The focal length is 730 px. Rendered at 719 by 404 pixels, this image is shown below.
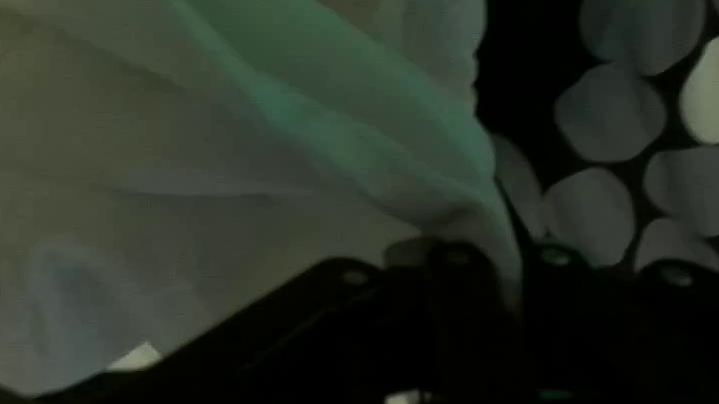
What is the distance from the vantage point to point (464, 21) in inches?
11.23

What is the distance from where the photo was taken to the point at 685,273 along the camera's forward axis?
123mm

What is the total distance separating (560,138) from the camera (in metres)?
0.353

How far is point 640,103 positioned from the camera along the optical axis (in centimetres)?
34.6

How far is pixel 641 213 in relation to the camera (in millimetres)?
376

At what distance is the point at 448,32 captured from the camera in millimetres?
284

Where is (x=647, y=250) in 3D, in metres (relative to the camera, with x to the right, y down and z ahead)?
(0.147, 0.024, 0.386)

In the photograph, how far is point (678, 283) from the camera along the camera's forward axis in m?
0.121

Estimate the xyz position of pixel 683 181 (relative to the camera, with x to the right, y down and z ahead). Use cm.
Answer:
(15.9, -1.1, 36.8)

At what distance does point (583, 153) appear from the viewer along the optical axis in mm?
357

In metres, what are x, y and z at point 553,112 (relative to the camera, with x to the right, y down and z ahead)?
(0.091, -0.043, 0.346)

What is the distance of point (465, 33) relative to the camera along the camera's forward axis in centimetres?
28.7
